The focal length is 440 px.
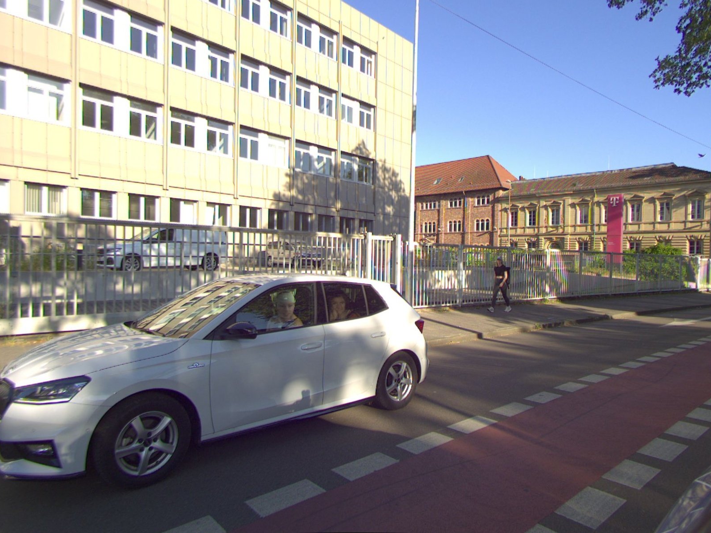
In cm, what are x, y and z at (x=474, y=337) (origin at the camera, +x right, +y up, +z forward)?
(253, -146, 939)

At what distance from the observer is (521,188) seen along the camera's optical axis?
6022cm

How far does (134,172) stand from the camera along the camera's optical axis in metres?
24.8

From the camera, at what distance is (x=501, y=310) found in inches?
517

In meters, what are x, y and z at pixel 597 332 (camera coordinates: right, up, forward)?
(5.53, -1.44, 10.10)

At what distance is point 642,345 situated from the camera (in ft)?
27.6

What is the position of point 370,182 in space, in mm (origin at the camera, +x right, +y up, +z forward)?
(1310, 7255, 39416)

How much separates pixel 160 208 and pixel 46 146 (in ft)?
20.0

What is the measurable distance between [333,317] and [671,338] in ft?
27.2

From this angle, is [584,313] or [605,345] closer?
[605,345]

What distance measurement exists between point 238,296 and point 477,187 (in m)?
63.7

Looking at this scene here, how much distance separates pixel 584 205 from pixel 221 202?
160 ft

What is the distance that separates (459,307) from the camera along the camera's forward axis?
1321 centimetres

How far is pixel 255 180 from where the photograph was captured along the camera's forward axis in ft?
101

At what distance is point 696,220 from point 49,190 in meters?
56.3

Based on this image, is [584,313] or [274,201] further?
[274,201]

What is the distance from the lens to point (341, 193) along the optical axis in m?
36.6

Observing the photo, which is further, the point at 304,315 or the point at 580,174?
the point at 580,174

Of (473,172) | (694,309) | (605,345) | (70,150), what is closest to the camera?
(605,345)

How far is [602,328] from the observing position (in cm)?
1079

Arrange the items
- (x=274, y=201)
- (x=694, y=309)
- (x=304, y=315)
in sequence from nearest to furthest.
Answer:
(x=304, y=315) < (x=694, y=309) < (x=274, y=201)

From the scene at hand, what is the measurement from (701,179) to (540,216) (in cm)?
1683

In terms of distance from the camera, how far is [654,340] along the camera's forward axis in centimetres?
910
